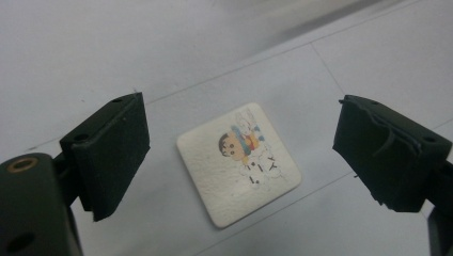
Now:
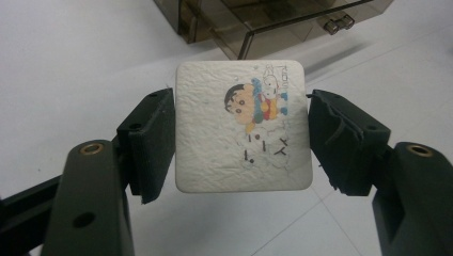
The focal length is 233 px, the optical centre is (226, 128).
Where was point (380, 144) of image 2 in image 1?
on the gripper
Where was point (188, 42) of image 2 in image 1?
out of view
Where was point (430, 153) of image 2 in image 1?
on the gripper
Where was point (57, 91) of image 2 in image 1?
[94, 21]
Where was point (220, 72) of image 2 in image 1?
moved
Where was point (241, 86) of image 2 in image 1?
moved
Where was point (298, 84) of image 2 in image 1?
moved
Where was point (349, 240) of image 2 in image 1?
hidden
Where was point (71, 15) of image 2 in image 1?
out of view
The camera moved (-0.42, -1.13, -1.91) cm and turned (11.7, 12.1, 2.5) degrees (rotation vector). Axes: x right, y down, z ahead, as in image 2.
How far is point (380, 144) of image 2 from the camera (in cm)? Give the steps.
In image 1: it moves with the camera, so can't triangulate
Depth by eye ≈ 7.5 cm
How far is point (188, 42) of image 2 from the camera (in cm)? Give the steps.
In image 1: out of view, so can't triangulate
Depth by eye ≈ 22.6 cm
